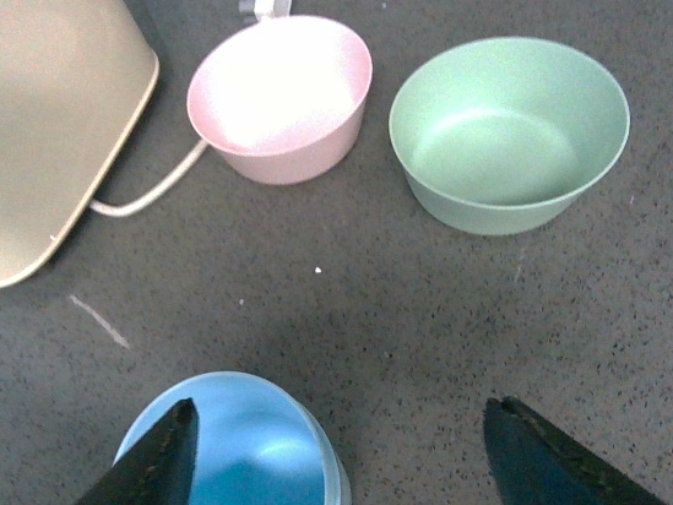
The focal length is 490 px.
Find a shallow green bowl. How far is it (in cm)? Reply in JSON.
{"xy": [506, 134], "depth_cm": 28.9}
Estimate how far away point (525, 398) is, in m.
0.234
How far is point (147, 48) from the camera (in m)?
0.339
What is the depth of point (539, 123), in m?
0.284
